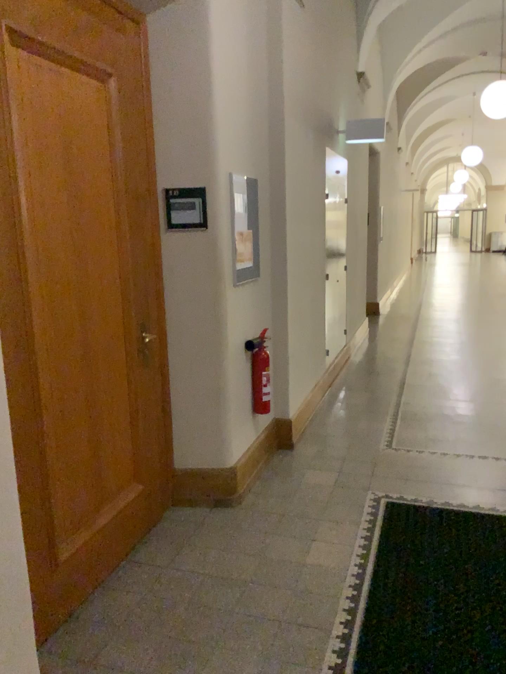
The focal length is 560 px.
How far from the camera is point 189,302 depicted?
9.70 ft

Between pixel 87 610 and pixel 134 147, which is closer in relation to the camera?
pixel 87 610

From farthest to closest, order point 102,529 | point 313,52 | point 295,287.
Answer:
point 313,52, point 295,287, point 102,529

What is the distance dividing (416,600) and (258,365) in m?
1.56

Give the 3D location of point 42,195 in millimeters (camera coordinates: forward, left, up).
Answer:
(2008, 755, 486)

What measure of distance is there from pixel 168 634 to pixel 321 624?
1.91ft

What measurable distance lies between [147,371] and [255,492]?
3.39 feet

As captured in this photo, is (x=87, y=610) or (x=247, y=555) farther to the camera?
(x=247, y=555)

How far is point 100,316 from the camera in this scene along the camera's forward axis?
2.41 meters

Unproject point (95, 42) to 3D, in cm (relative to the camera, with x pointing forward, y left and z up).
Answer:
(233, 66, 120)

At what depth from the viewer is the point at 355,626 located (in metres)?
2.12

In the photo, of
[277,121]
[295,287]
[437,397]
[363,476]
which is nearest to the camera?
[363,476]

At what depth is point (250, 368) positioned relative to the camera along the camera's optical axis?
3.35m

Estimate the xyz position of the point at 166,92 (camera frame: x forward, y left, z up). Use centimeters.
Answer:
(273, 42, 116)

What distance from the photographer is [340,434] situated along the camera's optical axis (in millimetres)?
4133

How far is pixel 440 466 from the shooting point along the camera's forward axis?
351cm

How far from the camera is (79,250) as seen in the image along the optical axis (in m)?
2.25

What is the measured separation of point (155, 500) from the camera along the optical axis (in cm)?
293

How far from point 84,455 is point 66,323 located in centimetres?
57

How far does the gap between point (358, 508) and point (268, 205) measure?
76.4 inches

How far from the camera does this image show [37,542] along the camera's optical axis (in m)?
2.03

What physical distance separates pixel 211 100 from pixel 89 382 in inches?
59.3

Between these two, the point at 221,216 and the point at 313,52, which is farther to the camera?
the point at 313,52
